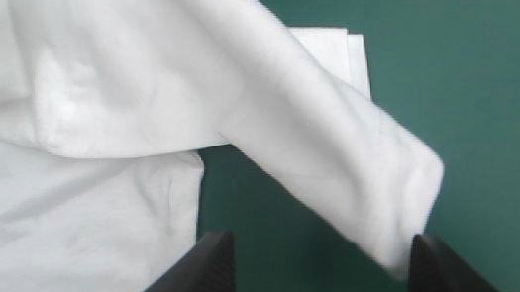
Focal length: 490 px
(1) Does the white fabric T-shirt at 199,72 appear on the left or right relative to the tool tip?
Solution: left
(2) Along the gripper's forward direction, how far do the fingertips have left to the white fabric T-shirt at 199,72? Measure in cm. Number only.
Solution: 8.0
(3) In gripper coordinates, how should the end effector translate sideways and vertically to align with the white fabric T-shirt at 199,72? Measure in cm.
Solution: 4.6 to the left, then 3.1 up
